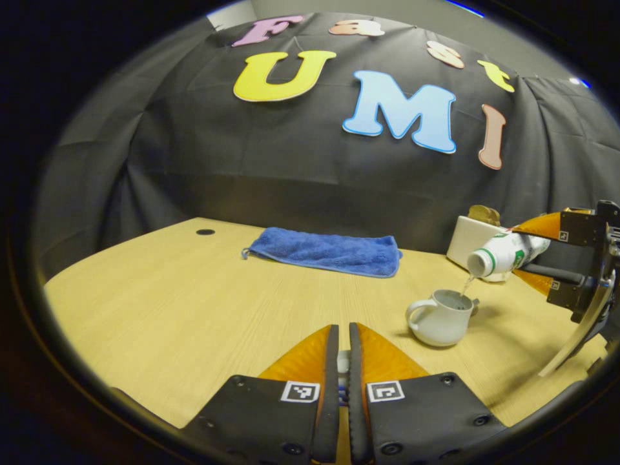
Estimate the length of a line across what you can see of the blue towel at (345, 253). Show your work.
Real span ≈ 37.5 cm
Edges: (249, 246), (400, 257)
Span in the image = sqrt((400 - 249)^2 + (257 - 246)^2) = 151 px
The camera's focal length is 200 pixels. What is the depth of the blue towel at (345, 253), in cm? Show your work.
Depth = focal length * real span / span in the image = 200 * 37.5 / 151 = 49.7 cm
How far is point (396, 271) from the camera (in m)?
0.500
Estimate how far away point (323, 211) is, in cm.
65.8
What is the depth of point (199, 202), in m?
0.625
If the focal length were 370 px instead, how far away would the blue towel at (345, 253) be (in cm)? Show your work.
Depth = focal length * real span / span in the image = 370 * 37.5 / 151 = 91.9 cm
